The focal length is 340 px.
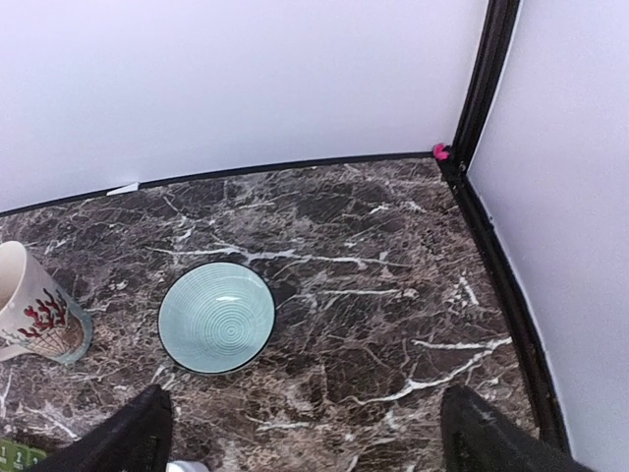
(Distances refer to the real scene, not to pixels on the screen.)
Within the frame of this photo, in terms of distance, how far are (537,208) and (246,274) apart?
1.178ft

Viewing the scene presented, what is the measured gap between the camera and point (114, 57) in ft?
1.118

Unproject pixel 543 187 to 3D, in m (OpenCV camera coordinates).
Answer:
(0.293, -0.061, 0.342)

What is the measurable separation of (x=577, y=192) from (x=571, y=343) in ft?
0.562

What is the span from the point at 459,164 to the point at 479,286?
242 mm

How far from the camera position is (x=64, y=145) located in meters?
0.426

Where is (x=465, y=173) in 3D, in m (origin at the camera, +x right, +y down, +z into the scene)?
(0.271, -0.107, 0.521)

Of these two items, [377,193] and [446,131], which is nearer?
[377,193]

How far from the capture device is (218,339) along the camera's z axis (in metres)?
0.319

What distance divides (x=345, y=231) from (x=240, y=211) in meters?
0.141

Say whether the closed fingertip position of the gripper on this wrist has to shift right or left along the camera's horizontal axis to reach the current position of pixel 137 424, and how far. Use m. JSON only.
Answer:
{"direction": "left", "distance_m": 0.046}

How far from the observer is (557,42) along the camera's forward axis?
10.40 inches

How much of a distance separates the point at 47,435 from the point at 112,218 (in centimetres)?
31.5

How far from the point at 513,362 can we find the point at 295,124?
0.415m

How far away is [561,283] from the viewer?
0.314 metres

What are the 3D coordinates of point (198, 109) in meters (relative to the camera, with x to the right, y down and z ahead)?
(-0.147, -0.174, 0.425)

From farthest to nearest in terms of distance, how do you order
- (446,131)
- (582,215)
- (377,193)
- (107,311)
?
1. (446,131)
2. (377,193)
3. (107,311)
4. (582,215)

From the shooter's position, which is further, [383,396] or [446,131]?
[446,131]

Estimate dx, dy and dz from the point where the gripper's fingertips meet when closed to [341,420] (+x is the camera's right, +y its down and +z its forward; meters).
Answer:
(0.034, 0.120, 0.190)

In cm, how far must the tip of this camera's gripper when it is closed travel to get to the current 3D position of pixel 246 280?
23.4

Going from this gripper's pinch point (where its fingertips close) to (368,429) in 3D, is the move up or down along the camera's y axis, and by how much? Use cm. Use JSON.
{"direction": "down", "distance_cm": 12.8}

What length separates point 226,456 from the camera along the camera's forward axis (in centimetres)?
26.4

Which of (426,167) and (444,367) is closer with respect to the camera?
(444,367)

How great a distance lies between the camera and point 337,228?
1.370 feet

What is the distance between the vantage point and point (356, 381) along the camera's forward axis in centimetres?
30.6

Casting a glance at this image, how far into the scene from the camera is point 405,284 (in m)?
0.366

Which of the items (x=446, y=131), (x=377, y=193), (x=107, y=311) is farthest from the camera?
(x=446, y=131)
